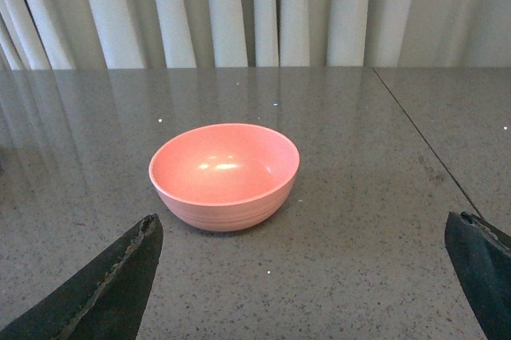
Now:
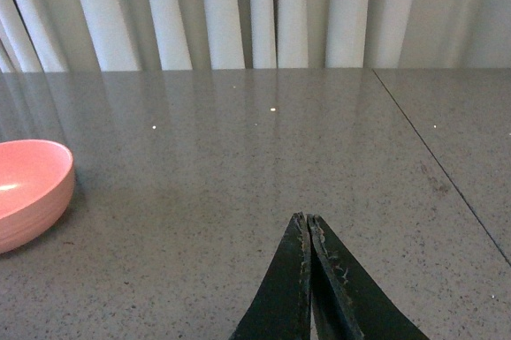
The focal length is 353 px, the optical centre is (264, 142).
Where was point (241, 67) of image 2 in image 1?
[244, 65]
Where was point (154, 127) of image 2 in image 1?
[160, 120]
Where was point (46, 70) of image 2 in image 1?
[54, 67]
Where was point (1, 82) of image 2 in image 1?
[10, 79]
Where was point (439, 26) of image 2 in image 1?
[438, 25]
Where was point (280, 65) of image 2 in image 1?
[282, 64]
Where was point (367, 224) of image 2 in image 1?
[365, 209]
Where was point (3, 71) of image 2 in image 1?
[13, 68]
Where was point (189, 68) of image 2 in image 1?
[193, 66]
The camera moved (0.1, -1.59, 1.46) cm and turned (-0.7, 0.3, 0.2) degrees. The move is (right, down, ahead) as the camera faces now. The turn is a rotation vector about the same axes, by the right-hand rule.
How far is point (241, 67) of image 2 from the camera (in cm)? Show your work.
In image 1: (244, 65)
Lens distortion: small
Without the rotation = (244, 65) rotated by (0.7, -0.3, -0.2) degrees = (242, 61)
Disparity in y = 61 - 67 = -6 px, too small to triangulate
Depth ≈ 70.2 cm
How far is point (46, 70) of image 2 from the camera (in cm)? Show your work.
In image 1: (54, 67)
Lens distortion: small
Without the rotation = (54, 67) rotated by (0.7, -0.3, -0.2) degrees = (51, 63)
Disparity in y = 63 - 70 = -7 px, too small to triangulate
Depth ≈ 68.1 cm
